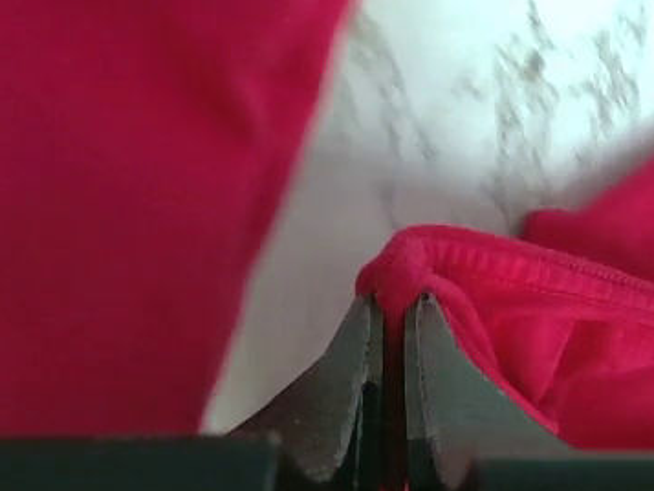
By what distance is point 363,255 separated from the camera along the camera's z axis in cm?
19.1

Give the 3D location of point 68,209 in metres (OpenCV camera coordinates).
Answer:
(-0.050, -0.007, 0.147)

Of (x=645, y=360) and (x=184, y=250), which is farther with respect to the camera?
(x=645, y=360)

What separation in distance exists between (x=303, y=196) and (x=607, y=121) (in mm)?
108

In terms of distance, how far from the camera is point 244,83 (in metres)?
0.152

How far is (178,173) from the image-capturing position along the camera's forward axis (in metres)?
0.153

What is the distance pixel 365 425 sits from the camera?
0.270ft

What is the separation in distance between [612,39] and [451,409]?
0.542 feet

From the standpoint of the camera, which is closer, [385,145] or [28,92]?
[28,92]

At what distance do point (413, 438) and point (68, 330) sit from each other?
0.098 meters

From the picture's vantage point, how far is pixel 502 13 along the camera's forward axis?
0.187 metres

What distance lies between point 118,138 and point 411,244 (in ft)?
0.210

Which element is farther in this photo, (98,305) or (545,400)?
(545,400)

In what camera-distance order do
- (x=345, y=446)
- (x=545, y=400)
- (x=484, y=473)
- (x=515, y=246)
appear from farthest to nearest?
(x=545, y=400), (x=515, y=246), (x=345, y=446), (x=484, y=473)

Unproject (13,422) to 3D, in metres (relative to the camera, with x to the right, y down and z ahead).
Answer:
(-0.064, 0.036, 0.155)

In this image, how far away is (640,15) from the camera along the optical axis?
21.2cm

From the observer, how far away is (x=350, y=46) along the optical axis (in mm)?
169

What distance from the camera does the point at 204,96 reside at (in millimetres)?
150

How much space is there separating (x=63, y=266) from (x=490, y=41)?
0.391ft

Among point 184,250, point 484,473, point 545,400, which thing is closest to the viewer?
point 484,473

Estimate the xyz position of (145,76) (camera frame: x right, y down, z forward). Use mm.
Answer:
(-35, -34, 145)

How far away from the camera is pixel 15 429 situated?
6.11 inches
